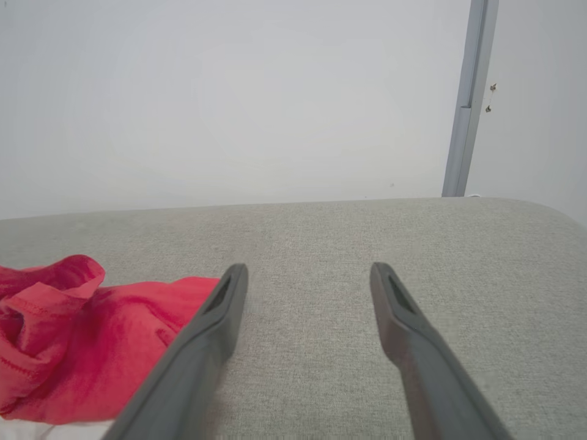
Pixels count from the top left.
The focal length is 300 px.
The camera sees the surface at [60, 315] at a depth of 16.6 centimeters.
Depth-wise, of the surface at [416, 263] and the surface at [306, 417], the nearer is the surface at [306, 417].
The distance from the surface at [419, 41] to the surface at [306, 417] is 56.6 centimeters.
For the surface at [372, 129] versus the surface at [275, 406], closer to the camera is the surface at [275, 406].
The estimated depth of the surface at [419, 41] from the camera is 50.6 centimeters.
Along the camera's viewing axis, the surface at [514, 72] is 54.6 centimeters out.
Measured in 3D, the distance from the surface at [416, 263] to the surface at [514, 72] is 49.0 centimeters.
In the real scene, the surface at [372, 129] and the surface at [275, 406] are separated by 50.8 centimeters, point to point.
